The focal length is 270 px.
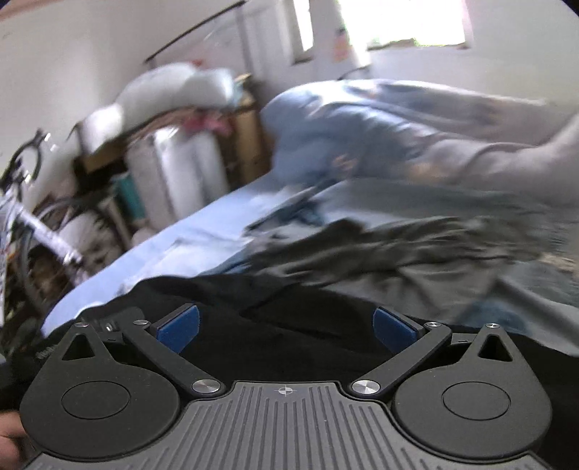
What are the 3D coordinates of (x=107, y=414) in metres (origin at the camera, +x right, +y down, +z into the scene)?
(-0.038, 0.036, 0.040)

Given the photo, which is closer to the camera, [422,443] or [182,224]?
[422,443]

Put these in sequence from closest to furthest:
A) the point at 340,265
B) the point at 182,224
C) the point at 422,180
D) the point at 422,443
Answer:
the point at 422,443, the point at 340,265, the point at 422,180, the point at 182,224

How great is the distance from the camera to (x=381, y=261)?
373mm

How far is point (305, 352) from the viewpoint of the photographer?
0.887 ft

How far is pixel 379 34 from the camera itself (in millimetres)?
959

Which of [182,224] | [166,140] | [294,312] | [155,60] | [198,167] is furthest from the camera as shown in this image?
[155,60]

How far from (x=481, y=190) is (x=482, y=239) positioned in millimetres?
204

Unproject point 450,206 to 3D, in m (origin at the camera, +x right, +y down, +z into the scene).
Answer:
(0.340, -0.078, 0.492)

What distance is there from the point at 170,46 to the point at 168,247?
173.4 centimetres

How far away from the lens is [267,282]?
1.164ft

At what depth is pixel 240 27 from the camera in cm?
118.9

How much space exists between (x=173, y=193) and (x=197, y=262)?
676 millimetres

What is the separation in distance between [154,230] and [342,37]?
121.6cm

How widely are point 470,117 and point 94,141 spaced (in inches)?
53.97

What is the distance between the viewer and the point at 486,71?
71.6 centimetres

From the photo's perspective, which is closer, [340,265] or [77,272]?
[340,265]

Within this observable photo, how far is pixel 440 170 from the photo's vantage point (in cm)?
51.4

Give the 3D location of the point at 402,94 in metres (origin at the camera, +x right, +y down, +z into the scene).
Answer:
(0.342, -0.444, 0.667)

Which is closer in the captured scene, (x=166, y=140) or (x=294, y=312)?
(x=294, y=312)

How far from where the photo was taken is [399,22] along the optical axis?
0.88 m

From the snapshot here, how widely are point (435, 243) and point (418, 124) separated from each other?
0.37 meters

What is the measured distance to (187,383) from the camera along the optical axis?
0.06 metres
